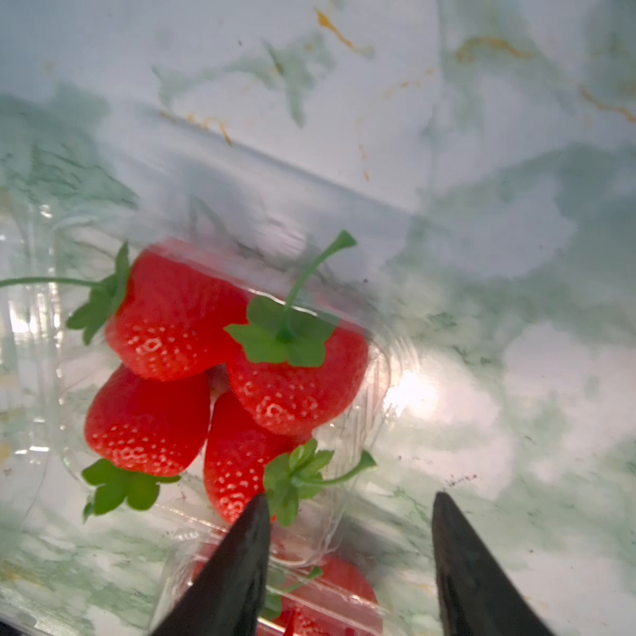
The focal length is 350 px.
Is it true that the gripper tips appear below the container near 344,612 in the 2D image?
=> no
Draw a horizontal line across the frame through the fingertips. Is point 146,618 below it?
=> yes
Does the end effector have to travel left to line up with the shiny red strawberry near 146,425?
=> yes
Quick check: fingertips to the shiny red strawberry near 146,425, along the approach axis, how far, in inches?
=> 0.9 in
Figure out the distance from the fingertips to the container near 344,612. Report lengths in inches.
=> 3.1 in
